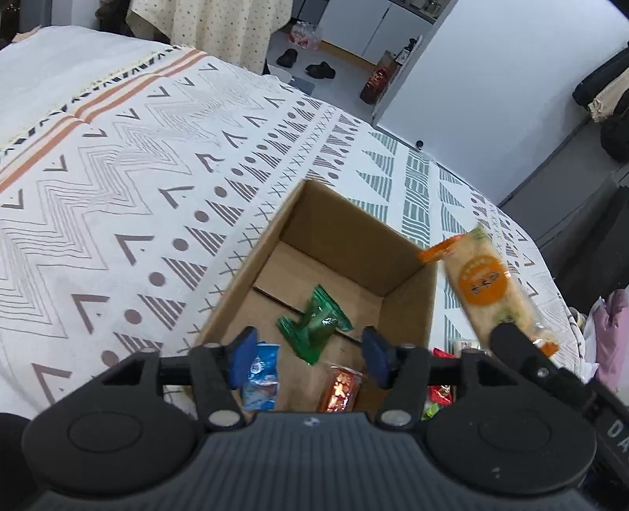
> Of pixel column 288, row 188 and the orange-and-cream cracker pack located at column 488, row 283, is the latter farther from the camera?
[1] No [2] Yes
1
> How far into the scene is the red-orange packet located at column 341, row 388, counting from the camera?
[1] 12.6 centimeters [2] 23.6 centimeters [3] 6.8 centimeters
2
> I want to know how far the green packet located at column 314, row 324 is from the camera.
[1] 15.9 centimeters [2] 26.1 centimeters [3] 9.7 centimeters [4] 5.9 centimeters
2
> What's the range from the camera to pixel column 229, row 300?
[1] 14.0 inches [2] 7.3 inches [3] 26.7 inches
2
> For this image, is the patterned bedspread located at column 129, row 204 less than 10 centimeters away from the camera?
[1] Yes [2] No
2
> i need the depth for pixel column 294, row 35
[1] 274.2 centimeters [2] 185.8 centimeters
2
